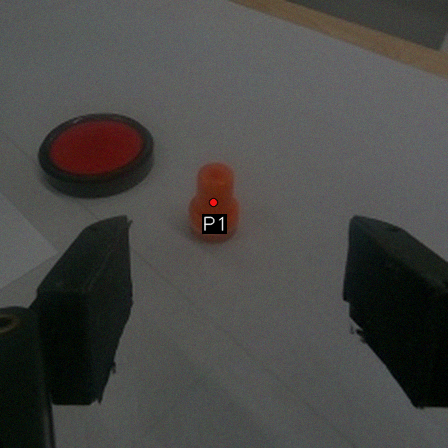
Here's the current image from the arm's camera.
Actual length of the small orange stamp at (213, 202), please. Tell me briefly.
Probably 4.0 cm.
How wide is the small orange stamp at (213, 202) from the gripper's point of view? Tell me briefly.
roughly 2.4 cm
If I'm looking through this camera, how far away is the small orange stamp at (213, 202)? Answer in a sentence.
That's 19.7 cm.
